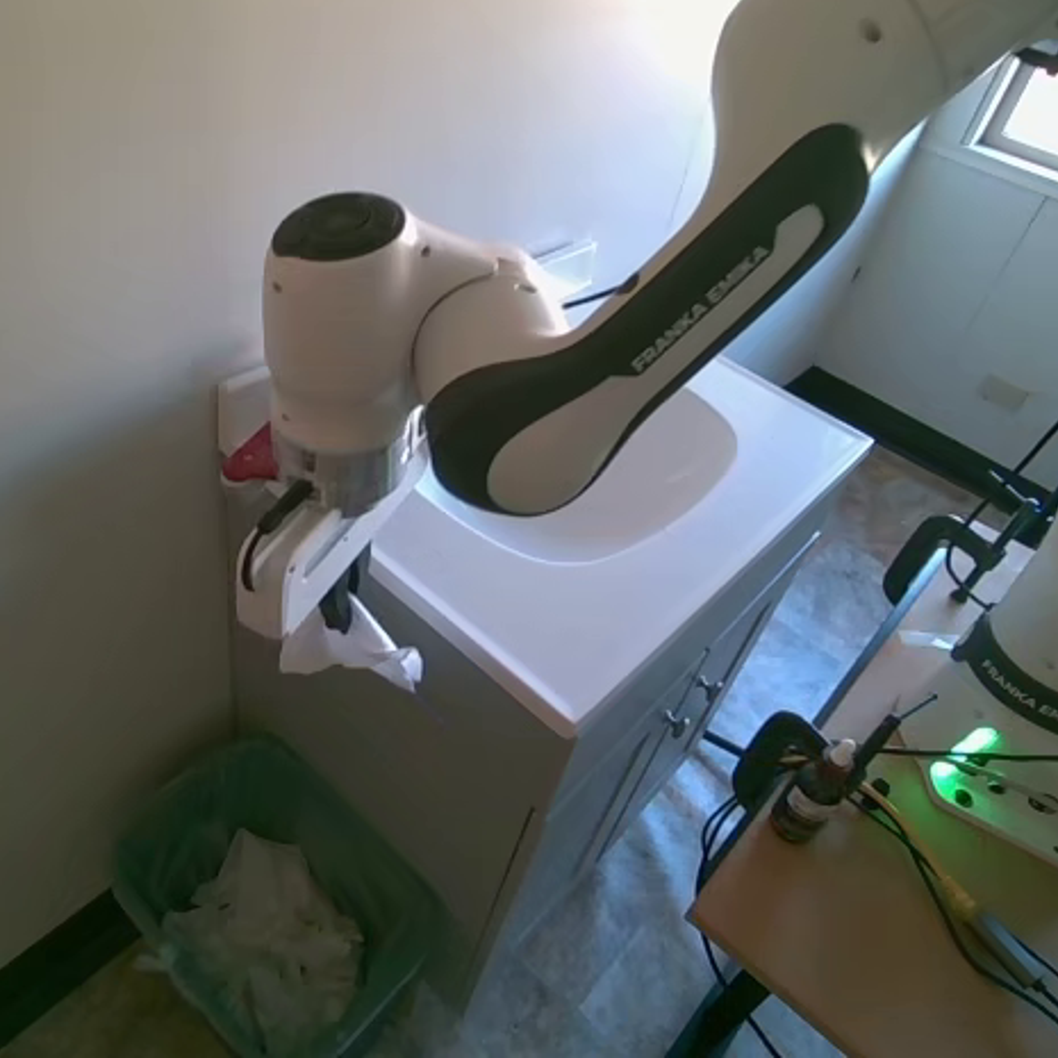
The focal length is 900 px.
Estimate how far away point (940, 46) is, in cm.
41.4
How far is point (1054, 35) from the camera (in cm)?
44.3
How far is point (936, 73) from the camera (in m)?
0.430
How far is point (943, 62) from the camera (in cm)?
41.9
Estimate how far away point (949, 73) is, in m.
0.425
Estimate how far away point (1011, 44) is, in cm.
42.8
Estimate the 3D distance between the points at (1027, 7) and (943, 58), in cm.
4.0
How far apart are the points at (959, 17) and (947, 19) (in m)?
0.005
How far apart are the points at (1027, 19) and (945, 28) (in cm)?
4.4
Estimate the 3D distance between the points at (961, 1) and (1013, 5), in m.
0.027
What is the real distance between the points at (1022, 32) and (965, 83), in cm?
2.9
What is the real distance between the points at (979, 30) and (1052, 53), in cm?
11.6
